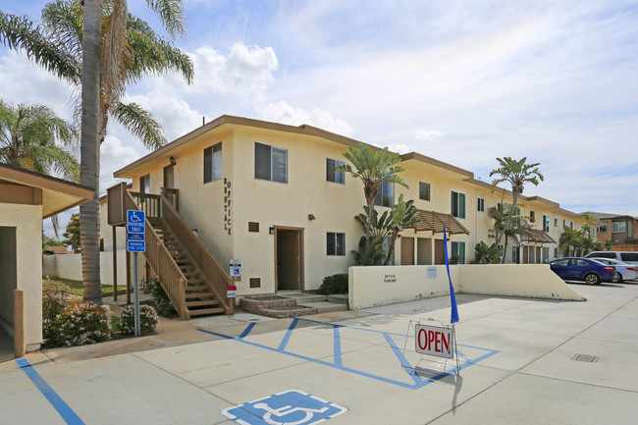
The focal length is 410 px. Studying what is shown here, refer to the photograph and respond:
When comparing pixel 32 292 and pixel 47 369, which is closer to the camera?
pixel 47 369

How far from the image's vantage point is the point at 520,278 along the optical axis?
17188 mm

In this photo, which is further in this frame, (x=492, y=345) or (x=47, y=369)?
(x=492, y=345)

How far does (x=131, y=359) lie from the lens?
7.15 meters

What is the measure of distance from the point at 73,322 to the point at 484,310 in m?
11.4

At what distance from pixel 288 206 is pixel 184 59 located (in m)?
6.76

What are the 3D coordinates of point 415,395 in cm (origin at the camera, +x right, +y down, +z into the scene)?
(127, 239, 541)

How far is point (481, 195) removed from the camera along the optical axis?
90.3ft

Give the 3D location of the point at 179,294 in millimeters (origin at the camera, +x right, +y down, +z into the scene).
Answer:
(-3907, 2303, 11523)

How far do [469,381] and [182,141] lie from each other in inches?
502

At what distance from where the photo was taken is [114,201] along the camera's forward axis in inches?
615

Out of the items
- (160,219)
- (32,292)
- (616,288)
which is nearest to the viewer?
(32,292)

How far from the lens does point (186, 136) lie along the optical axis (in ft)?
48.9

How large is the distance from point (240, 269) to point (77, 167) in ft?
49.0

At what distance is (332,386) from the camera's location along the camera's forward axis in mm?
5742

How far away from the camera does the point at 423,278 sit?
1680 centimetres

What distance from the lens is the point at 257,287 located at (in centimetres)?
1381

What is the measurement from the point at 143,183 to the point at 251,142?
370 inches

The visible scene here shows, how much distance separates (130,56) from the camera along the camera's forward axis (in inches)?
503

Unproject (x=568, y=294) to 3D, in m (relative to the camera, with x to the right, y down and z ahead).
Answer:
(9.47, 3.13, 15.64)

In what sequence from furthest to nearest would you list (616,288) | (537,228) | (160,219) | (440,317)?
(537,228) > (616,288) > (160,219) > (440,317)

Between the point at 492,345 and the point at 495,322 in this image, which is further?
the point at 495,322

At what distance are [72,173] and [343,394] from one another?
21760 mm
